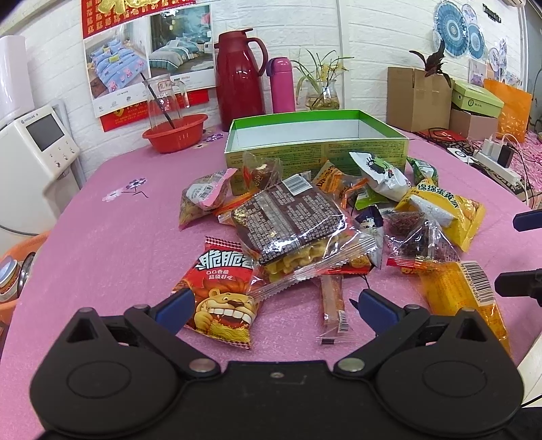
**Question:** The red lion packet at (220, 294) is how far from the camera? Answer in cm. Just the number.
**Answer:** 19.7

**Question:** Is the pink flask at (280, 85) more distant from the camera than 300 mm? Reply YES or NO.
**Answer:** YES

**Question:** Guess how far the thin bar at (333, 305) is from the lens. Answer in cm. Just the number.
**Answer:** 18.2

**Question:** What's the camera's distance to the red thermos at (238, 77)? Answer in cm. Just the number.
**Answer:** 58.1

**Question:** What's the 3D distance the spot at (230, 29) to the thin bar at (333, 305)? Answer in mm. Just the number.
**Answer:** 793

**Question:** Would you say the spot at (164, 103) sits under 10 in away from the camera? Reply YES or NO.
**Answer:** NO

